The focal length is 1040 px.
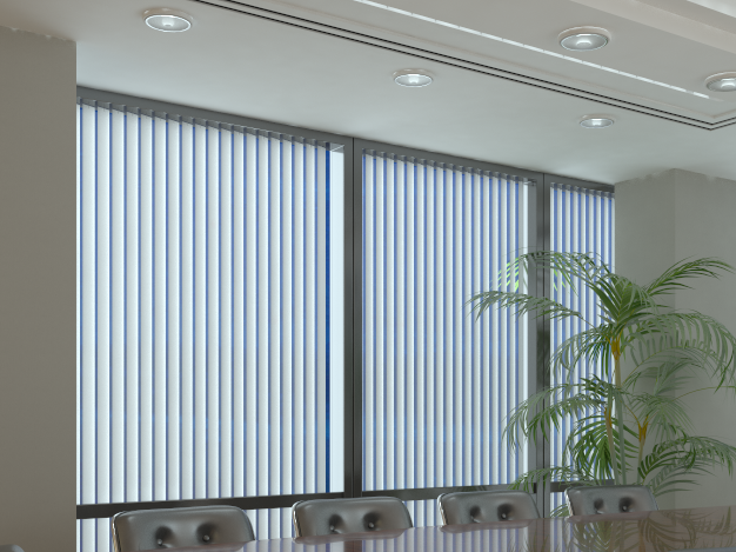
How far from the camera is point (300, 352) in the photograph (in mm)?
6555

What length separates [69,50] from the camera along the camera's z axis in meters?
5.23

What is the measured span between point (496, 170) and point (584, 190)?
890mm

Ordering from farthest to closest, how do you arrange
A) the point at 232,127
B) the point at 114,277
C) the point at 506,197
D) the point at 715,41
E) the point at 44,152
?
the point at 506,197
the point at 232,127
the point at 114,277
the point at 44,152
the point at 715,41

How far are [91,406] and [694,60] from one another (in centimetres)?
361

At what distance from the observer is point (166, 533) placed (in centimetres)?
440

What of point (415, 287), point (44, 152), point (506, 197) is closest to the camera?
point (44, 152)

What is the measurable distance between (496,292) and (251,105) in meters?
1.96

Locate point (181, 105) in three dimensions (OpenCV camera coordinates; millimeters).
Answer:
(-1056, -956, 6214)

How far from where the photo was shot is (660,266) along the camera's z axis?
7.49 metres

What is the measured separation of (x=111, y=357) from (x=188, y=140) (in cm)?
136

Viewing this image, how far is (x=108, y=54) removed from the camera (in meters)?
5.42

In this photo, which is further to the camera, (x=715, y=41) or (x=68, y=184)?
(x=68, y=184)

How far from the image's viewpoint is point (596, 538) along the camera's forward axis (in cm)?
413

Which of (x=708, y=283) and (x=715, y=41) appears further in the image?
(x=708, y=283)

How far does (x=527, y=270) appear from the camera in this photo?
25.0ft

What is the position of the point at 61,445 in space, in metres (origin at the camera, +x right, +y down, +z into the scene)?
(-1.45, 0.80, 4.95)

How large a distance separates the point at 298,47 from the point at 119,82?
1.16 meters

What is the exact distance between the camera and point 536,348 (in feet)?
24.4

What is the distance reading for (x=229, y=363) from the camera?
6299mm

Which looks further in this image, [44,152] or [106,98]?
[106,98]

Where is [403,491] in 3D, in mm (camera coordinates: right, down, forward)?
(233, 1415, 6732)

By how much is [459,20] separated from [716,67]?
1318 mm
